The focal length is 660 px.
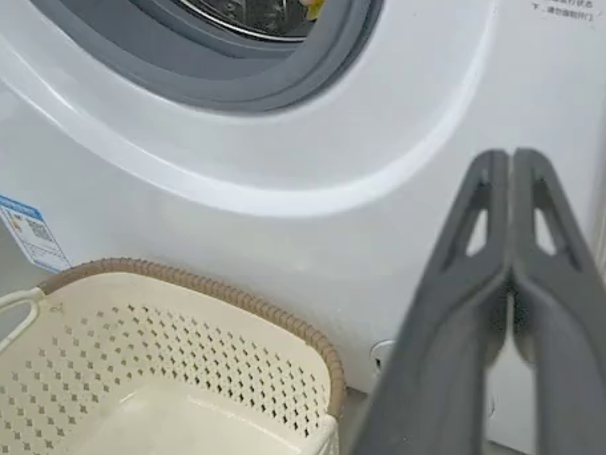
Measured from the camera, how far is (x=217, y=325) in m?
0.626

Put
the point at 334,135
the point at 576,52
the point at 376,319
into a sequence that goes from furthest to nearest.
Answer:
the point at 376,319 → the point at 334,135 → the point at 576,52

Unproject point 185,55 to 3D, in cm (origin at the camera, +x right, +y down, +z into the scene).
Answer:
(-8.8, -13.1, 52.6)

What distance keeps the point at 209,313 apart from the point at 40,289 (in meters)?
0.138

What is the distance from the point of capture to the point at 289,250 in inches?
20.95

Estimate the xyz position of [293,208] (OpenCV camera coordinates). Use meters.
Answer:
(-0.007, -0.015, 0.501)

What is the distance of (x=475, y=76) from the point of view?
326mm

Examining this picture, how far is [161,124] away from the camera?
0.550 m

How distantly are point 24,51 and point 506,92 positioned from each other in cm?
42.2

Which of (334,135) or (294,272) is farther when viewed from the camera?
(294,272)

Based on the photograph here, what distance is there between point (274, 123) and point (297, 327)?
0.170 m

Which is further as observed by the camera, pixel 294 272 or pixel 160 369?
pixel 160 369

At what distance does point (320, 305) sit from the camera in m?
0.565

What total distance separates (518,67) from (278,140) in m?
0.216

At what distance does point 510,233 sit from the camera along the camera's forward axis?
3.39 inches

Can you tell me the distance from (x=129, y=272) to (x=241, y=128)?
203mm

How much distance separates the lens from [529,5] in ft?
0.920

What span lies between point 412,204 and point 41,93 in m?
0.342

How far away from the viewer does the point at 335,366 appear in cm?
51.9

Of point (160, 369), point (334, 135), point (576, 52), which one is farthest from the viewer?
point (160, 369)

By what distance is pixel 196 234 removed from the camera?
0.594 metres

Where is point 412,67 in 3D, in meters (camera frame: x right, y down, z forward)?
(0.060, -0.091, 0.369)
